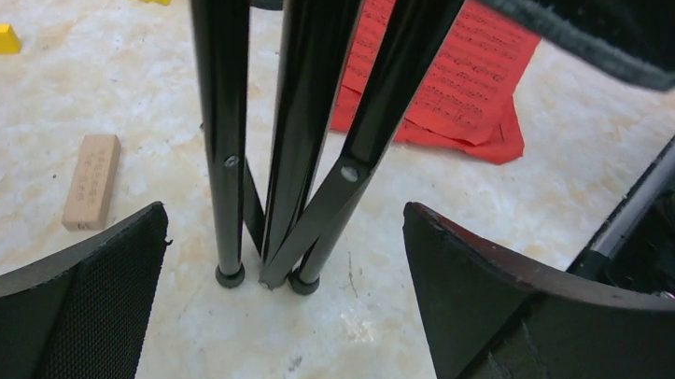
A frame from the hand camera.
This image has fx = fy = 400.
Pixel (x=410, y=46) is 20.4 cm above the floor.
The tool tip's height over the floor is 13.4 cm.
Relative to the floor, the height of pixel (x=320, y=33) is 20.5 cm.
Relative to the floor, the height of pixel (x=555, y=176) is 0.0 cm.
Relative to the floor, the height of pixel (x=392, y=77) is 19.3 cm.
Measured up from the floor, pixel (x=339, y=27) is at 20.7 cm.
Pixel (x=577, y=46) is 23.2 cm above the floor.
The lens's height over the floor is 26.6 cm.
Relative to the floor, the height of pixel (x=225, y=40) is 20.3 cm.
